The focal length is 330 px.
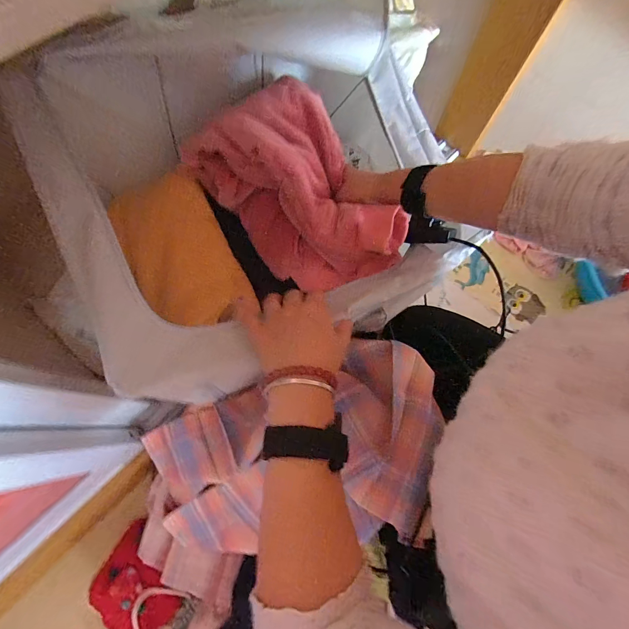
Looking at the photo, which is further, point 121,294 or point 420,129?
point 420,129

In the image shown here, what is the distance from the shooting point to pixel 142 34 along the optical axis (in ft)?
1.269

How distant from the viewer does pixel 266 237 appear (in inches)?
20.85

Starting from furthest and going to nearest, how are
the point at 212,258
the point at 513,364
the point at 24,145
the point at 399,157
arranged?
the point at 212,258 → the point at 399,157 → the point at 24,145 → the point at 513,364

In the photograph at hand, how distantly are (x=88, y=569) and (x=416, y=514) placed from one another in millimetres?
667

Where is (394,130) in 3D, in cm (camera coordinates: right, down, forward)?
(12.1, -27.8, 50.4)

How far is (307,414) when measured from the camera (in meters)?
0.273

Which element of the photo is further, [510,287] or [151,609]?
[510,287]

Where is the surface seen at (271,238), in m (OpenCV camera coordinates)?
(-0.067, -0.120, 0.525)

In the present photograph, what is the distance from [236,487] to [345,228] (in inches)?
16.28

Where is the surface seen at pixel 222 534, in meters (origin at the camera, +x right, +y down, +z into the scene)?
(-0.141, 0.335, 0.508)

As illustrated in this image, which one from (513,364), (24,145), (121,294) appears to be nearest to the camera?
(513,364)

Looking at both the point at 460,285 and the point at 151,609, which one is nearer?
the point at 151,609

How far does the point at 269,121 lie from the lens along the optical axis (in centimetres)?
47.0

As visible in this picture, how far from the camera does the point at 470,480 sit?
0.659ft

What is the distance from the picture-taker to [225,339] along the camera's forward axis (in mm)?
340

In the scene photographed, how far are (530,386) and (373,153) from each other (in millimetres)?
637

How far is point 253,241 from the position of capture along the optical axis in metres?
0.550

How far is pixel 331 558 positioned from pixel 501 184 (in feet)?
1.285

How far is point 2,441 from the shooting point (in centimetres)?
30.7

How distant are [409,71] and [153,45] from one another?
0.509 metres

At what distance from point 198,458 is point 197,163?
1.485 feet

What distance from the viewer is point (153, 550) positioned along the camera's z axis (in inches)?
22.04
